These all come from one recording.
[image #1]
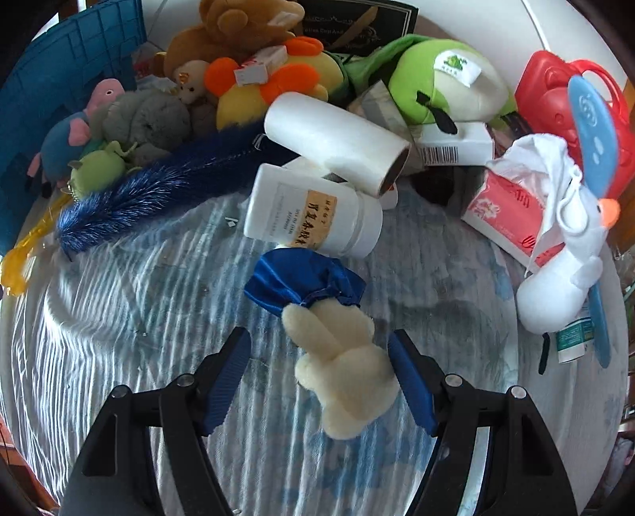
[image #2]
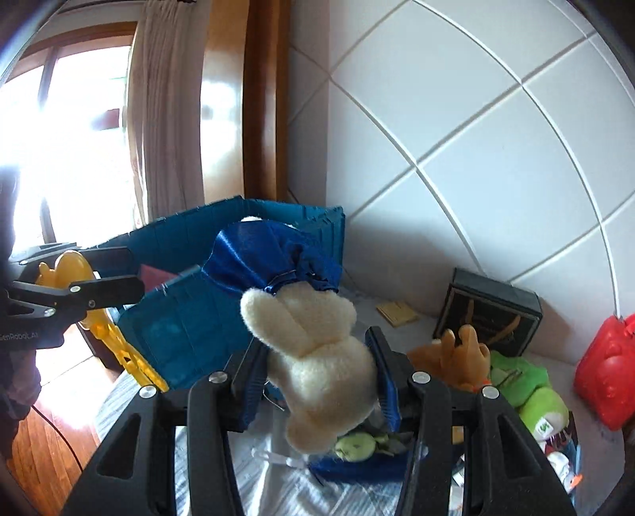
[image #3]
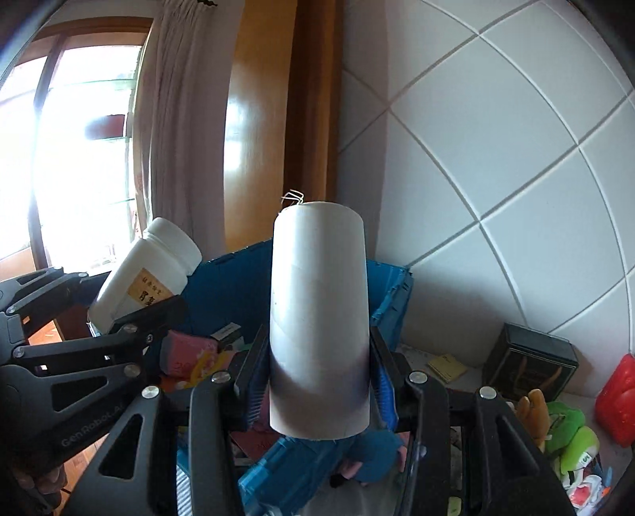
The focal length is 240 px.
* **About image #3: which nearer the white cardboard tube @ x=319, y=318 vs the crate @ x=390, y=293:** the white cardboard tube
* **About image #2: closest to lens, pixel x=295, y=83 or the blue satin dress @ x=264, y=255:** the blue satin dress @ x=264, y=255
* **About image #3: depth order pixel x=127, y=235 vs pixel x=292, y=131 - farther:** pixel x=127, y=235
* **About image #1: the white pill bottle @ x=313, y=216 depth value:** 129 mm
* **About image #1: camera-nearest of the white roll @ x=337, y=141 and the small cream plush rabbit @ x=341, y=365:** the small cream plush rabbit
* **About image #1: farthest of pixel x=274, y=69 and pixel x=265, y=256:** pixel x=274, y=69
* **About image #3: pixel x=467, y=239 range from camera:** 583 mm
